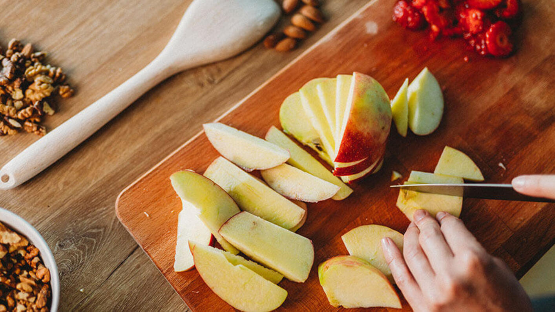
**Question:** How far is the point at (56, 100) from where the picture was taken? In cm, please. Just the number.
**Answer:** 44.1

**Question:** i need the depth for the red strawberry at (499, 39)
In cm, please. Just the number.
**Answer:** 41.8

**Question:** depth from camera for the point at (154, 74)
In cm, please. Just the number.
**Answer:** 43.5

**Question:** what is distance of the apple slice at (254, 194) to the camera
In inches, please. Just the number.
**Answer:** 15.6

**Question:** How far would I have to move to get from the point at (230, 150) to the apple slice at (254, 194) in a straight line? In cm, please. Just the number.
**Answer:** 3.7

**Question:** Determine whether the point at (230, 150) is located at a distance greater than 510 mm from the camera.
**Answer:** No

